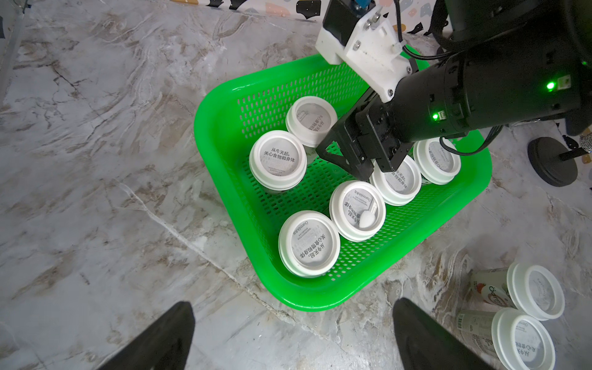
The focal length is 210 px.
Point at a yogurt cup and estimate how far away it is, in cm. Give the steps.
Location: (523, 287)
Endpoints: (512, 307), (527, 263)
Apparent size = √((527 − 512)² + (307 − 263)²) = 46 px
Physical size ≈ 6.1 cm
Depth = focal length × physical size ÷ apparent size = 210 × 6.1 ÷ 46 = 27.8 cm
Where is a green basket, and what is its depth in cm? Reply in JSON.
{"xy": [245, 107], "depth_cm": 27.6}
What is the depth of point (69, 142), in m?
0.285
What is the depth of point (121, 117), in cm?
31.0
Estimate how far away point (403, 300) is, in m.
0.091
